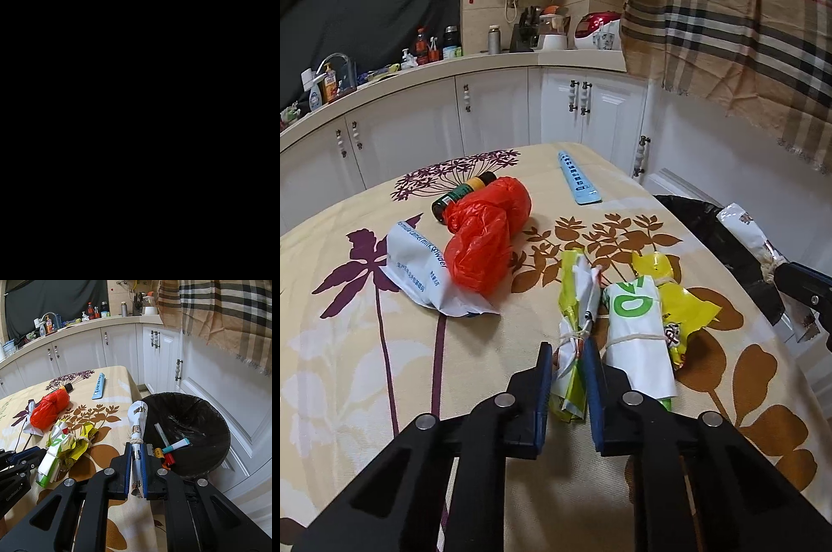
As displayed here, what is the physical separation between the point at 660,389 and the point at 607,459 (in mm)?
42

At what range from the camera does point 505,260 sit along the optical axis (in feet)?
0.53

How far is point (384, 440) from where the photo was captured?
9.6 centimetres

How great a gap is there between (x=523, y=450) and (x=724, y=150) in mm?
577

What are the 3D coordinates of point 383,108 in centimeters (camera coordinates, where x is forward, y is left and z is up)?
(63.5, 62.6, 60.8)

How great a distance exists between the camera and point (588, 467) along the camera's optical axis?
0.10 m

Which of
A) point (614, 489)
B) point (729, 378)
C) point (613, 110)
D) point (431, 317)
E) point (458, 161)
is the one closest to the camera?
point (614, 489)

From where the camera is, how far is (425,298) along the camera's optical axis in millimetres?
144

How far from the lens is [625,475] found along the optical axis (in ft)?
0.30

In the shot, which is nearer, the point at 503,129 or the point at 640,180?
the point at 640,180

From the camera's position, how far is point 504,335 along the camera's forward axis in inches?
5.63

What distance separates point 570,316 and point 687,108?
0.56 m

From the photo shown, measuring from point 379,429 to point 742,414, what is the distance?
202 millimetres

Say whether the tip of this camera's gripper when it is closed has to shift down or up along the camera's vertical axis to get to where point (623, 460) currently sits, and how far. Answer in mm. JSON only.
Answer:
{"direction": "down", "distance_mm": 46}

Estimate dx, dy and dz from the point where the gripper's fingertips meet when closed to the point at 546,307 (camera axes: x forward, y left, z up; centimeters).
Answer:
(2.7, 1.1, 2.1)

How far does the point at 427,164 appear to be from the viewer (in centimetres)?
89.7

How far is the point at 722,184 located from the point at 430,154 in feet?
3.29

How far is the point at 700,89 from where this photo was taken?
0.33 meters

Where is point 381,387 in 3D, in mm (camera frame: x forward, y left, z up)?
(116, 102, -63)

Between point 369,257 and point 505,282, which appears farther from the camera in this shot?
point 369,257

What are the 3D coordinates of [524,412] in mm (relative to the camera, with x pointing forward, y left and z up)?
(74, 10, -43)

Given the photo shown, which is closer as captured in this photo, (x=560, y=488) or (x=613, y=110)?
(x=560, y=488)

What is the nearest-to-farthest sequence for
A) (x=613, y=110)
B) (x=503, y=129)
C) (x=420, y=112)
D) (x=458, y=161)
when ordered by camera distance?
1. (x=458, y=161)
2. (x=613, y=110)
3. (x=420, y=112)
4. (x=503, y=129)

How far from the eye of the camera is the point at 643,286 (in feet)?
0.43

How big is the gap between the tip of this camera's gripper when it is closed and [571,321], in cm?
1.6

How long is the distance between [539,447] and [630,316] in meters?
0.07

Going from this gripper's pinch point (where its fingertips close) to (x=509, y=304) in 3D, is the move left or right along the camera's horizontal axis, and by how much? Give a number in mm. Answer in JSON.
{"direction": "left", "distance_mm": 34}
